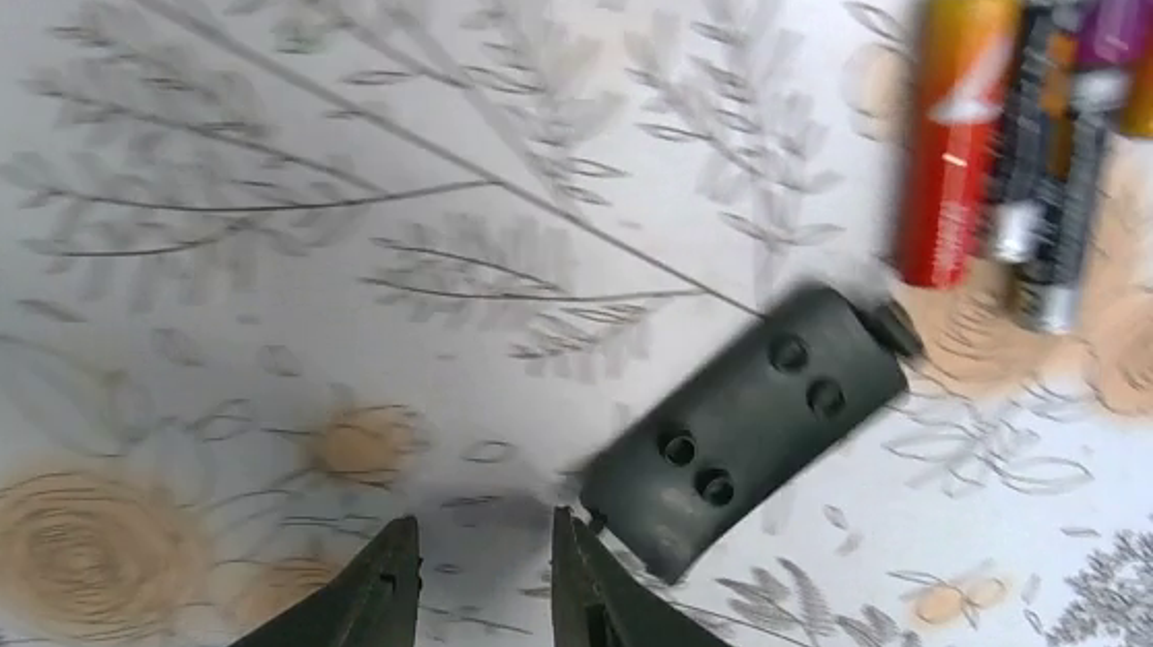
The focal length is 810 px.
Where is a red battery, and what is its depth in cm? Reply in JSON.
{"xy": [972, 27], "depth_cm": 11.0}
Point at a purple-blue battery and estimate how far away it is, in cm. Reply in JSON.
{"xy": [1114, 34], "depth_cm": 11.2}
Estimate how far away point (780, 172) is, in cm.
12.5
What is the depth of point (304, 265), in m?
0.123
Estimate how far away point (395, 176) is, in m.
0.118
